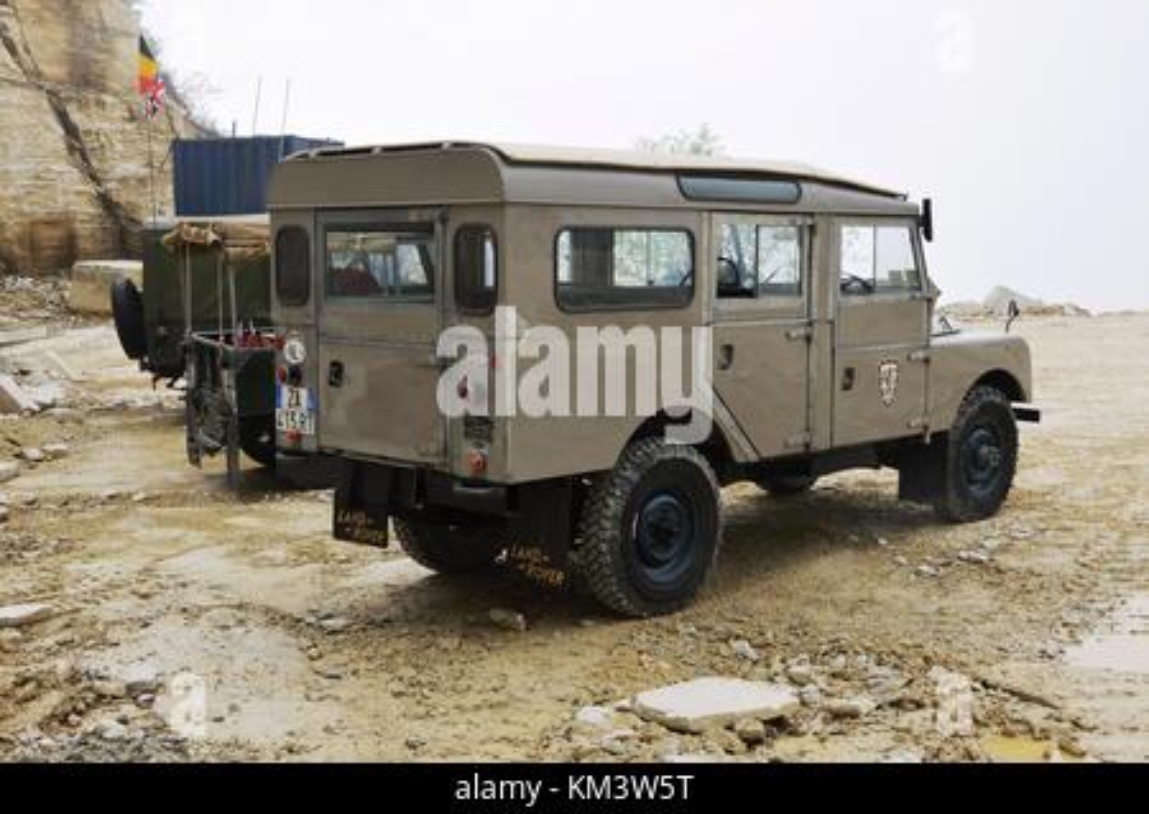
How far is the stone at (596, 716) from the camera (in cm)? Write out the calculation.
Edge pixels: (574, 718), (614, 718)
Actual span ~ 14.8 cm
Span in the image = 614 - 574 = 40 px
Focal length ~ 1380 px
Distance from the camera = focal length * actual span / span in the image = 1380 * 14.8 / 40 = 510.6 cm
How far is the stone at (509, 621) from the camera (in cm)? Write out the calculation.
Edge pixels: (488, 614), (527, 623)
Actual span ~ 18.3 cm
Span in the image = sqrt((527 - 488)**2 + (623 - 614)**2) = 40 px
Distance from the camera = focal length * actual span / span in the image = 1380 * 18.3 / 40 = 631.4 cm
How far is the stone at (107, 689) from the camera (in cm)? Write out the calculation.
Edge pixels: (92, 688), (126, 688)
Actual span ~ 13.2 cm
Span in the image = 126 - 92 = 34 px
Distance from the camera = focal length * actual span / span in the image = 1380 * 13.2 / 34 = 535.8 cm
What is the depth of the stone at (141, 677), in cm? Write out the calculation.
Edge pixels: (122, 679), (159, 679)
Actual span ~ 14.9 cm
Span in the image = 159 - 122 = 37 px
Distance from the camera = focal length * actual span / span in the image = 1380 * 14.9 / 37 = 555.7 cm
